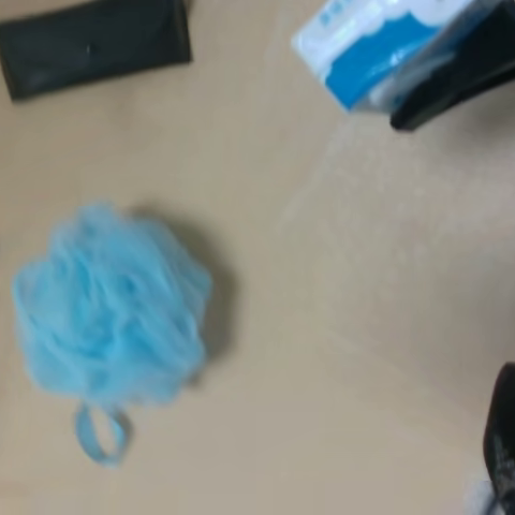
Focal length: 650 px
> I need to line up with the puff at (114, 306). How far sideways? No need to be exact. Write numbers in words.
Left by five centimetres
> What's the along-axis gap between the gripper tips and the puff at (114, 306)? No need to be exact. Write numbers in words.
Twenty-seven centimetres
